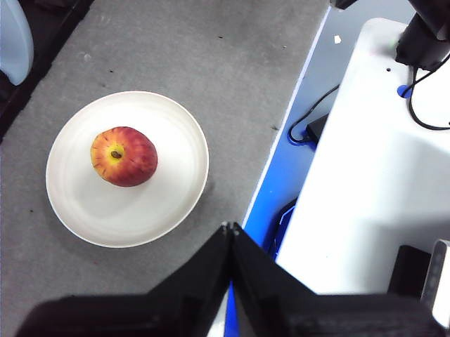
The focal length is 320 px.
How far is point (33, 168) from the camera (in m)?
0.42
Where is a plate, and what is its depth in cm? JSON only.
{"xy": [110, 215], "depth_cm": 38.9}
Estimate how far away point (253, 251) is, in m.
0.10
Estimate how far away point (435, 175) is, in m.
0.39
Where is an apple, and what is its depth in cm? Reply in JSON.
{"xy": [124, 156], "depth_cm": 34.9}
